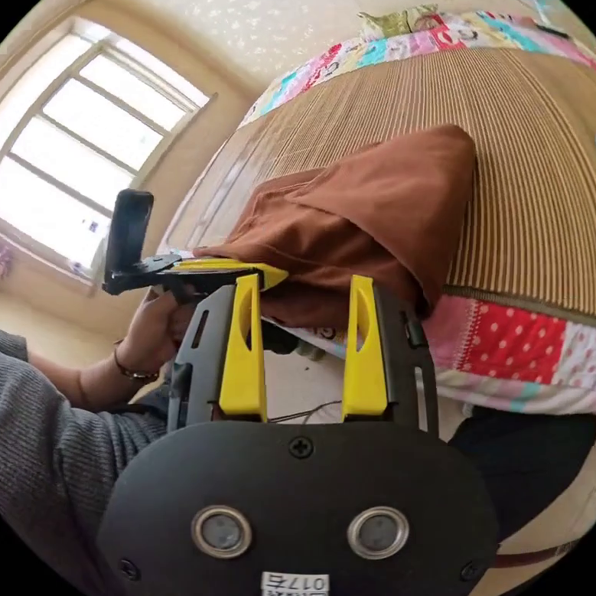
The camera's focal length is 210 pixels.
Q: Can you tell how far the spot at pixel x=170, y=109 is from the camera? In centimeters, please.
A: ~123.1cm.
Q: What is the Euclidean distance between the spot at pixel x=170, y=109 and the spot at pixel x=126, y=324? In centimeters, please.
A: ~191.5cm.
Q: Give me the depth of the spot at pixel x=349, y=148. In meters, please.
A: ~0.361m.
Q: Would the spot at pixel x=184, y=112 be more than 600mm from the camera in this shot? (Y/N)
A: Y.
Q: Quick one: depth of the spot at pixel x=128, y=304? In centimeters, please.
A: ~136.6cm.
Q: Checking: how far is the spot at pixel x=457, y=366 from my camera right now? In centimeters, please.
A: ~16.9cm.
